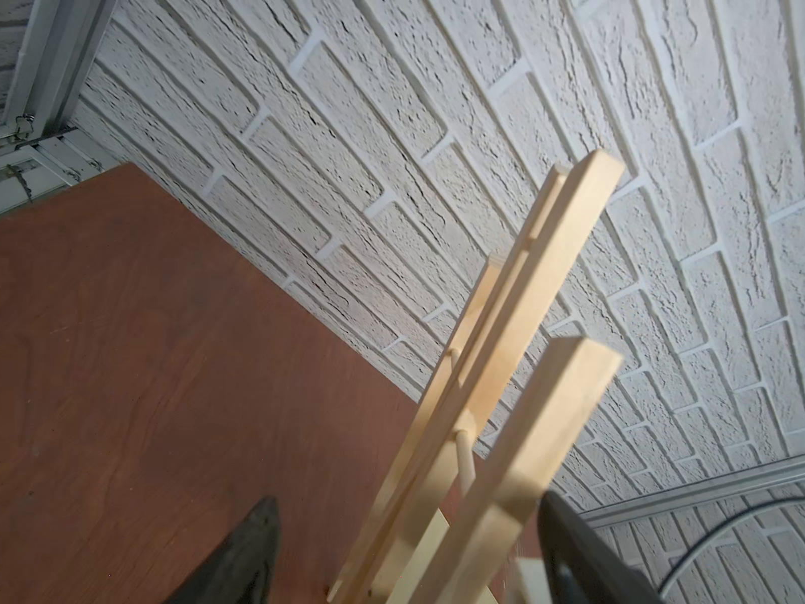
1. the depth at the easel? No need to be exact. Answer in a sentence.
In this image, the depth of the easel is roughly 11 centimeters.
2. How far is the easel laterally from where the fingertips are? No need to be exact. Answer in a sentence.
The side offset from the fingertips to the easel works out to 3 centimeters right.
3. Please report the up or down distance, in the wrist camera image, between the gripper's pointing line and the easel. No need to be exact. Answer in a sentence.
The tool-frame vertical offset from the gripper line to the easel comes out to 4 centimeters up.
